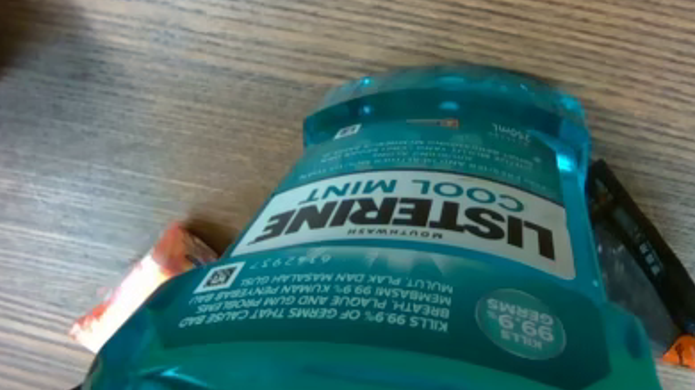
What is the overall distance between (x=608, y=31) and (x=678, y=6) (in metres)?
0.019

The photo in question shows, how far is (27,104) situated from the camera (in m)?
0.216

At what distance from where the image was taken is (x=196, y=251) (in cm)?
21.0

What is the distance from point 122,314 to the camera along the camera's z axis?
20.6 cm

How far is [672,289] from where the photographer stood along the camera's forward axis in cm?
15.4

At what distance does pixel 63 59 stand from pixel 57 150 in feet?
0.116

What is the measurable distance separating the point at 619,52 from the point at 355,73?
78 mm

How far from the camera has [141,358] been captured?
0.242 feet

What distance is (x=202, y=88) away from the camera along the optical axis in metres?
0.195

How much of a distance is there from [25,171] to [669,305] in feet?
0.740

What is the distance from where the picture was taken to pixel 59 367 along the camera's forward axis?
0.280 metres

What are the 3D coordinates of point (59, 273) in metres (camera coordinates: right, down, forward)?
(-0.114, 0.031, 0.251)

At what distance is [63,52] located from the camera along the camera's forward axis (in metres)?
0.203

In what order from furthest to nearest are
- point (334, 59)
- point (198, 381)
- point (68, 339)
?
point (68, 339) > point (334, 59) > point (198, 381)

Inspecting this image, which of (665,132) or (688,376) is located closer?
(665,132)

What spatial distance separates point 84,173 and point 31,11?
5.7 cm

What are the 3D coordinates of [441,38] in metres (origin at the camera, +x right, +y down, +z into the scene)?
(0.028, -0.046, 0.167)

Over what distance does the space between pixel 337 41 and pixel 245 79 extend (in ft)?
0.111

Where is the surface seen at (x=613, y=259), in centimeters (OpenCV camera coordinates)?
(7.6, 1.9, 15.7)

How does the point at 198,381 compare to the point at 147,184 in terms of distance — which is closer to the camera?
the point at 198,381

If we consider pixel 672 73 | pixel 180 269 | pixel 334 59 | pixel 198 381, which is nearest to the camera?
pixel 198 381

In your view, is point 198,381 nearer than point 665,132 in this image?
Yes

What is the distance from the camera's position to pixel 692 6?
0.474ft
